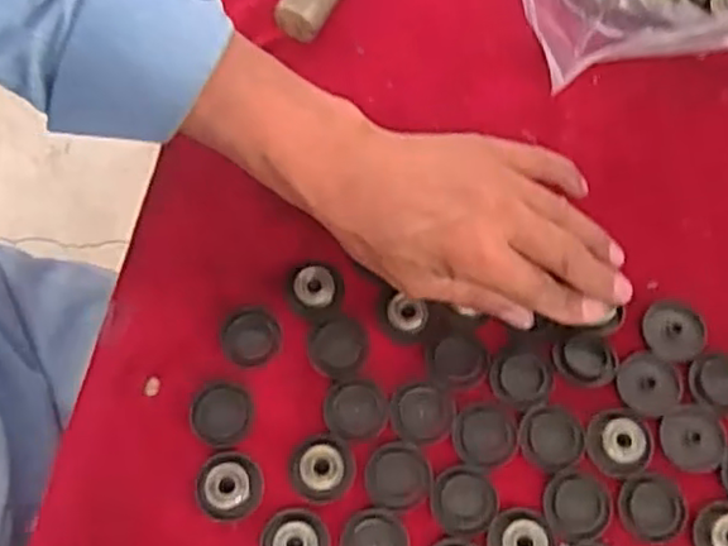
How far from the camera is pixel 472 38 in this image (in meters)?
0.503

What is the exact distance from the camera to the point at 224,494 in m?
0.393

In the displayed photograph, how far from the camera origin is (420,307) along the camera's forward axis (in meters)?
0.428

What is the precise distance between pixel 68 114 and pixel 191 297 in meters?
0.114

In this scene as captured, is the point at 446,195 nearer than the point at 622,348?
Yes

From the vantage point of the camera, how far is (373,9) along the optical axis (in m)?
0.521

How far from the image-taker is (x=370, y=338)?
0.435 meters

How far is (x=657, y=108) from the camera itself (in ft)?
1.555

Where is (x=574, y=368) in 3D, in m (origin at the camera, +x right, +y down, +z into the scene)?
(0.109, 0.050, 0.417)

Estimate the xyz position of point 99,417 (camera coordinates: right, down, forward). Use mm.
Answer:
(-136, 74, 415)

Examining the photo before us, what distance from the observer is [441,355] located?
425mm

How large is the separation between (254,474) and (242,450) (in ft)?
0.046

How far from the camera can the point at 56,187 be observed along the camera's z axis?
1.300 metres

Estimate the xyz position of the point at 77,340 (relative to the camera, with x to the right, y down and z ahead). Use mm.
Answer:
(-183, 43, 516)

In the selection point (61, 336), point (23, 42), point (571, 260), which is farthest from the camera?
point (61, 336)

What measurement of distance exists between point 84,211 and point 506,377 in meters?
1.048

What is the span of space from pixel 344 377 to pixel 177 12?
198 mm

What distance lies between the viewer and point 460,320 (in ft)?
1.399

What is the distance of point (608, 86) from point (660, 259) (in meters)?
0.111

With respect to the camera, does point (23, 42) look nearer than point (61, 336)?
Yes

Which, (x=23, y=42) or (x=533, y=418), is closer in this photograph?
(x=23, y=42)

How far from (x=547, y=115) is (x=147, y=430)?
11.38 inches

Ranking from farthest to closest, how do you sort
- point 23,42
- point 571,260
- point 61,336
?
point 61,336
point 571,260
point 23,42
